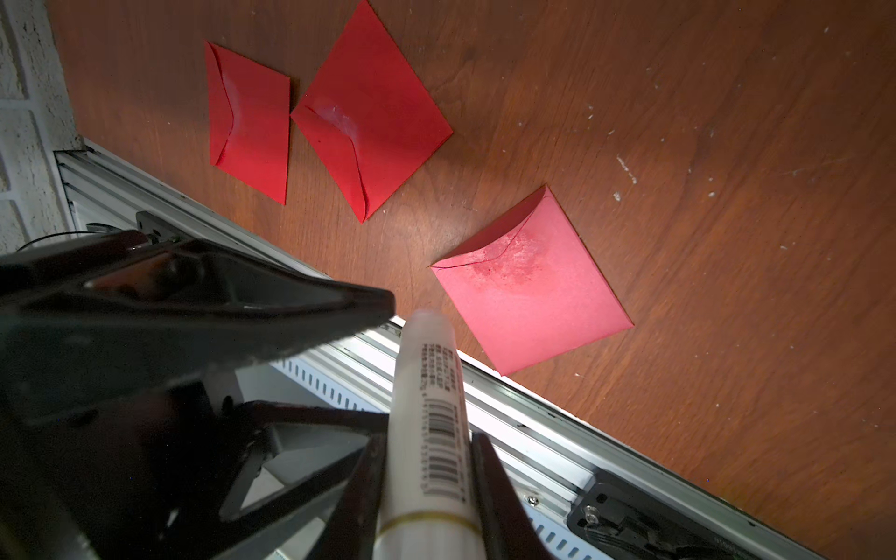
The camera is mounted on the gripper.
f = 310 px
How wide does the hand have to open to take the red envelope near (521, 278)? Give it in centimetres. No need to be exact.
I'd estimate 10 cm.
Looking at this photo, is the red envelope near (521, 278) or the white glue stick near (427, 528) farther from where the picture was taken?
It would be the red envelope.
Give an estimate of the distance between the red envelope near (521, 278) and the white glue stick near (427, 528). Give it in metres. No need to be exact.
roughly 0.19 m
